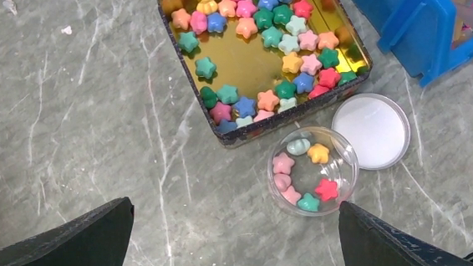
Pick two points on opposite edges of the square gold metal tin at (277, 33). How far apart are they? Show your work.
Actual size ≈ 17.9 cm
Edges: (186, 73), (341, 6)
Size in pixels = √((341 − 186)² + (73 − 6)²) = 169 px
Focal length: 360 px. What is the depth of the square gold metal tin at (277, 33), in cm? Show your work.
Depth = focal length × actual size / size in pixels = 360 × 17.9 / 169 = 38.1 cm
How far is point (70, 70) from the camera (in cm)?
40.8
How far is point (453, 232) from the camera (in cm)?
37.9
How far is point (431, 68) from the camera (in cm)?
35.9
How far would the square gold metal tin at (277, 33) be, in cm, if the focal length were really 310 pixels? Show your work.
Depth = focal length × actual size / size in pixels = 310 × 17.9 / 169 = 32.8 cm
